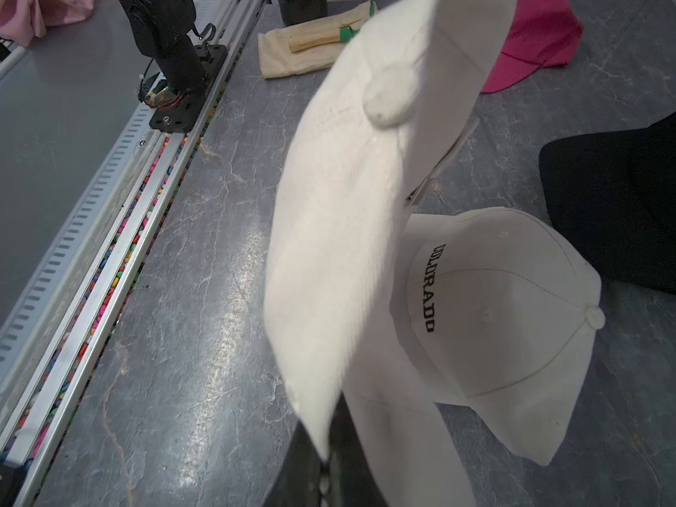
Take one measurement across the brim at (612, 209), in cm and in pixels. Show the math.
True size ≈ 17.3 cm
Endpoints: (578, 136), (648, 286)
Apparent size = √((648 - 578)² + (286 - 136)²) = 166 px
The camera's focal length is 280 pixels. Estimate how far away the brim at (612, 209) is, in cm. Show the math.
Distance from the camera = focal length × true size / apparent size = 280 × 17.3 / 166 = 29.2 cm
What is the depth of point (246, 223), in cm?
36.1
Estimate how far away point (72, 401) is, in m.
0.299
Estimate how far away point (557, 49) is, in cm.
40.4
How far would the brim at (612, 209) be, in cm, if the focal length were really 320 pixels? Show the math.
Distance from the camera = focal length × true size / apparent size = 320 × 17.3 / 166 = 33.3 cm
